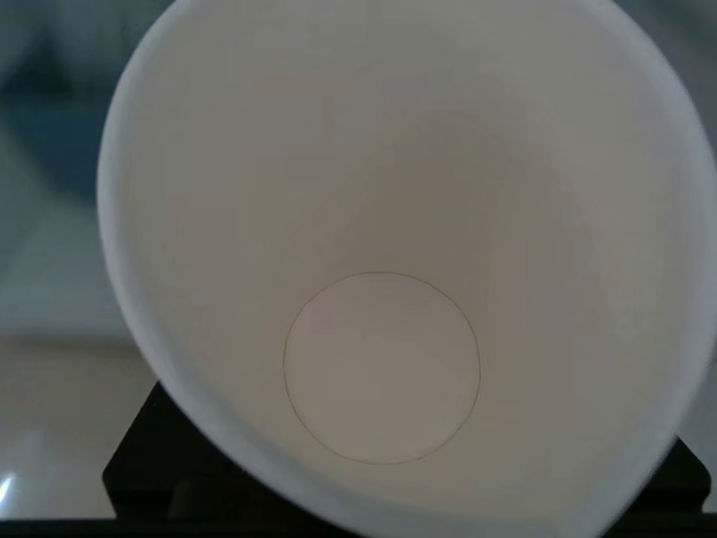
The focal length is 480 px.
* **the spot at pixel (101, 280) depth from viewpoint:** 26.9 centimetres
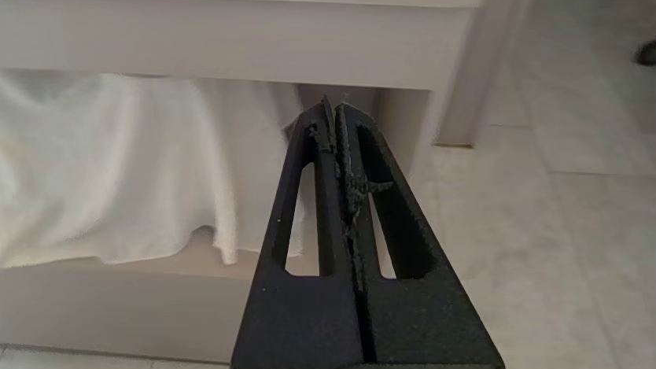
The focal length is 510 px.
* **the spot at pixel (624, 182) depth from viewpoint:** 143.7 centimetres
